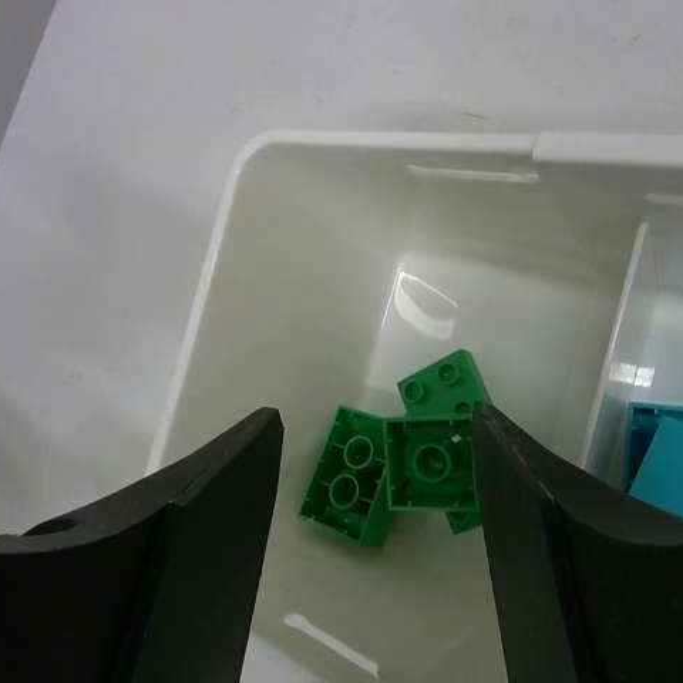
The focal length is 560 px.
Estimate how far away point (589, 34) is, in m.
0.224
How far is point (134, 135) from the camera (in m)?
0.359
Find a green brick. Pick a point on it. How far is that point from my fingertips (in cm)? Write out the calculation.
Where the fingertips would meet: at (375, 418), depth ~ 14.9 cm
Green brick: at (346, 501), depth ~ 21.9 cm
Ahead = object depth - fingertip depth = 21.9 - 14.9 = 7.0 cm
Right of the fingertips ~ -1.4 cm
Down from the fingertips ~ 4.2 cm
Total distance = sqrt(ahead**2 + right**2 + down**2) = sqrt(7.0**2 + (-1.4)**2 + 4.2**2) = 8.3 cm
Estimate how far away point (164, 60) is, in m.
0.356
